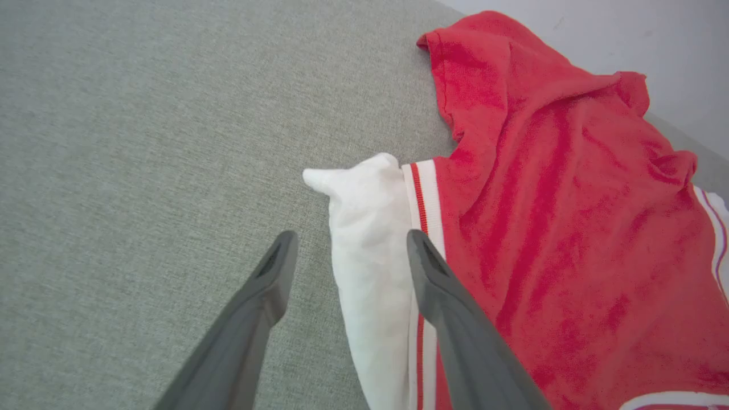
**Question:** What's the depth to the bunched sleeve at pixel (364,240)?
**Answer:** 133 millimetres

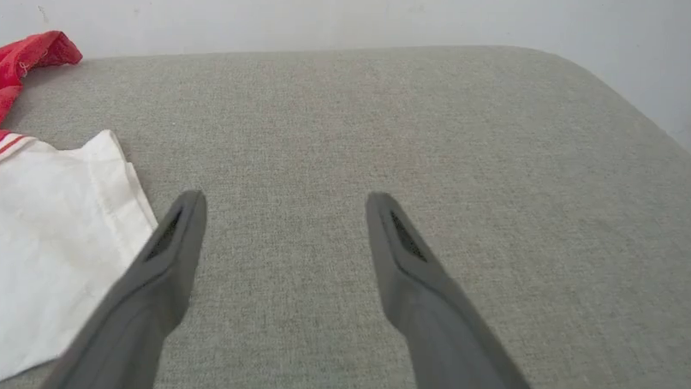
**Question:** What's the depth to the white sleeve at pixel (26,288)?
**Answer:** 168 millimetres

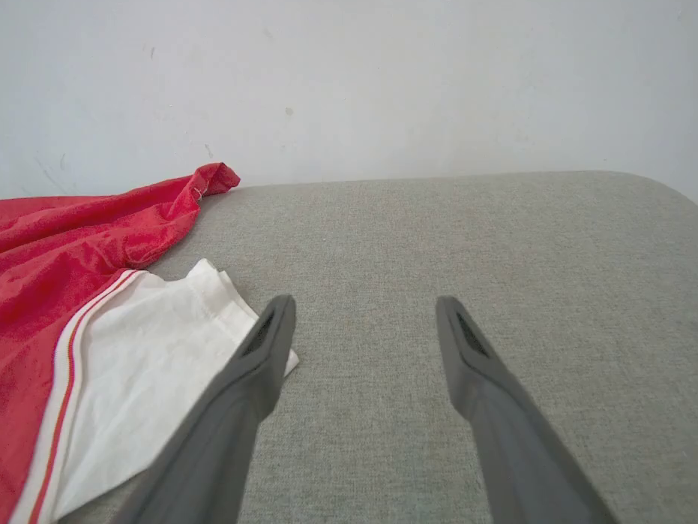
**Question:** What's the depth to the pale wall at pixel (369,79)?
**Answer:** 466 millimetres

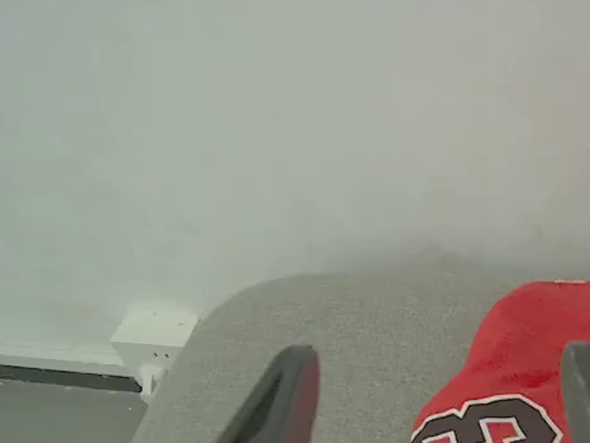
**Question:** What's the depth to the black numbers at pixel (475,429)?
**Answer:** 291 millimetres

